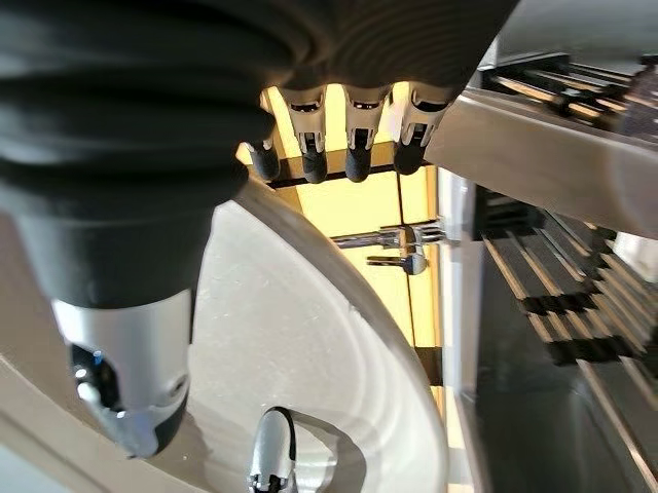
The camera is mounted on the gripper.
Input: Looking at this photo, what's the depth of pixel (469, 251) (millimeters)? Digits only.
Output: 594
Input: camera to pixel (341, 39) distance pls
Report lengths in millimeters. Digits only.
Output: 66
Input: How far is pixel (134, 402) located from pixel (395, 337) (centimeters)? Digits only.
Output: 9.2
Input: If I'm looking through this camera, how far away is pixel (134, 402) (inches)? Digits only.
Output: 2.8
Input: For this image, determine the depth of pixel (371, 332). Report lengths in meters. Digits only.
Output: 0.130
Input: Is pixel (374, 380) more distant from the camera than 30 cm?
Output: Nope.
